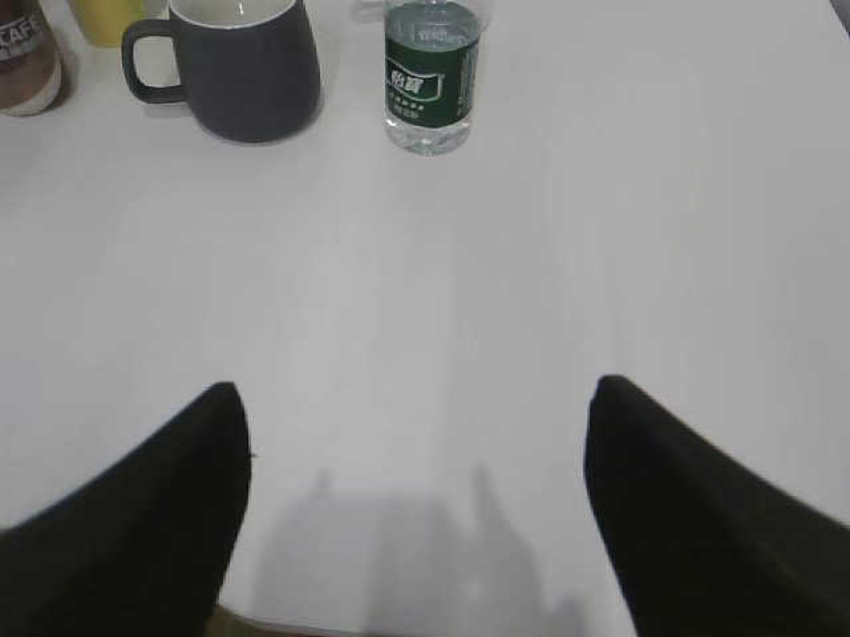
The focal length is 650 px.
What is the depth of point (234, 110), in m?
0.398
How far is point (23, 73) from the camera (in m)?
0.392
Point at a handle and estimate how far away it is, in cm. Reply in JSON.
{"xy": [140, 29], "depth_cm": 37.9}
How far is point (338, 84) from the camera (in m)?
0.462
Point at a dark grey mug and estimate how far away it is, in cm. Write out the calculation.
Position in the image: (249, 85)
Edges: (125, 71), (319, 71)
Apparent span = 319 − 125 = 194 px
Real span ≈ 11.5 cm
Distance = focal length × real span / apparent span = 650 × 11.5 / 194 = 38.5 cm
